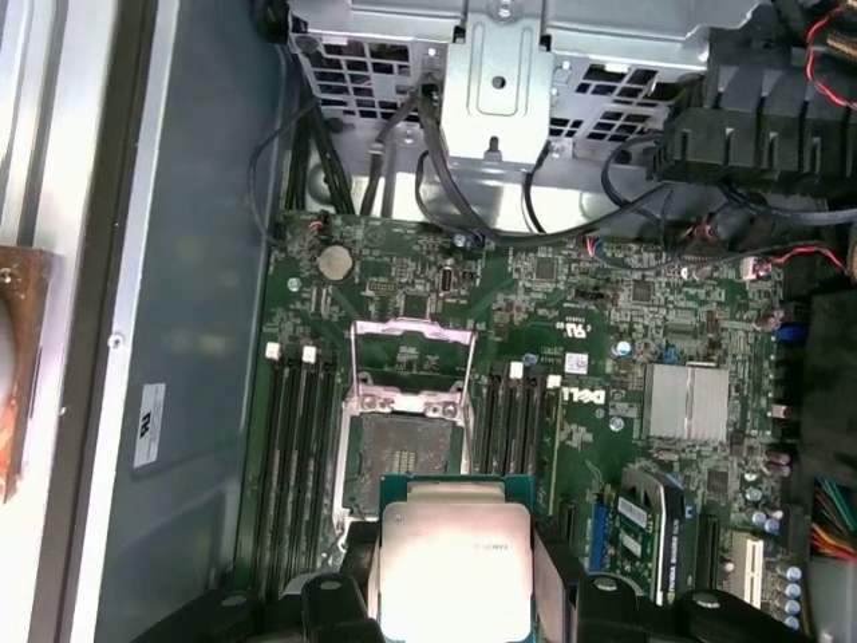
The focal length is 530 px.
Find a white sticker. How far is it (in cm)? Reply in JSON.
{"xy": [149, 426], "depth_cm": 19.8}
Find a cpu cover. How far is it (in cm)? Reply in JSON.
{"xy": [411, 331], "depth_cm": 31.3}
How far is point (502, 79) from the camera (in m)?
0.239
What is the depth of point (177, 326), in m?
0.212
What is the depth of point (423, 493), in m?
0.155
